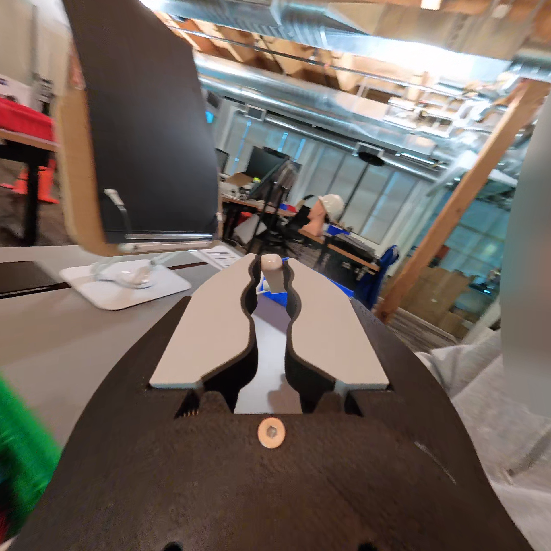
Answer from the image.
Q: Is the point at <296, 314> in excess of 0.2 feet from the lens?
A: yes
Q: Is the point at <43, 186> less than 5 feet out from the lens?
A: no
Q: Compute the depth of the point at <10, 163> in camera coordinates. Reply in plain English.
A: Measured from the camera, the point at <10, 163> is 9.5 feet away.
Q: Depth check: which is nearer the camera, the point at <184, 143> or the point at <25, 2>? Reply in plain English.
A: Of the point at <184, 143> and the point at <25, 2>, the shallower in depth is the point at <184, 143>.
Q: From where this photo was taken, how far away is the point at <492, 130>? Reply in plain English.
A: Along the camera's viewing axis, the point at <492, 130> is 10.4 feet out.
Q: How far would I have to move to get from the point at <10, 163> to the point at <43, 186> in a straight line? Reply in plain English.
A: In the real scene, the point at <10, 163> and the point at <43, 186> are separated by 4.3 feet, point to point.
